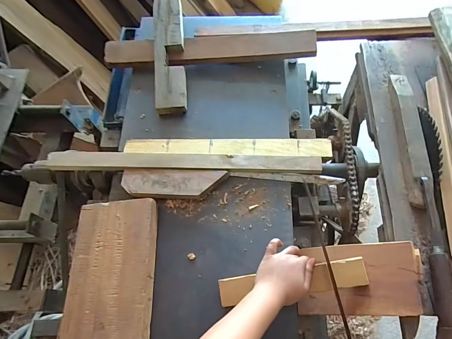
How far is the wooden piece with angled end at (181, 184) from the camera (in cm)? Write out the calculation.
Opposite edges: (121, 178), (226, 177)
Real size ≈ 22.6 cm
Size in the image = √((226 − 121)² + (178 − 177)²) = 105 px
Focal length ≈ 290 px
Depth = focal length × real size ÷ size in the image = 290 × 22.6 ÷ 105 = 62.4 cm
